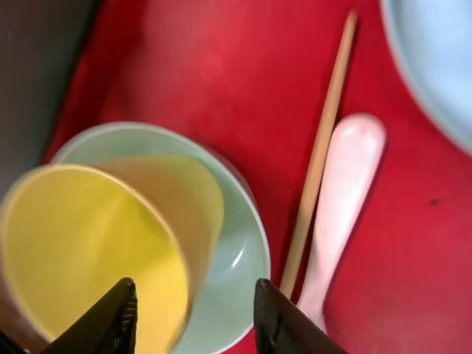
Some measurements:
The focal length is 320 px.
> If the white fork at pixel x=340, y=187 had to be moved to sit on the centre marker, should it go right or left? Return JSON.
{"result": "left"}
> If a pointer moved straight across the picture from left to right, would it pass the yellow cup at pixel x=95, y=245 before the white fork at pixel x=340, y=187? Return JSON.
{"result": "yes"}
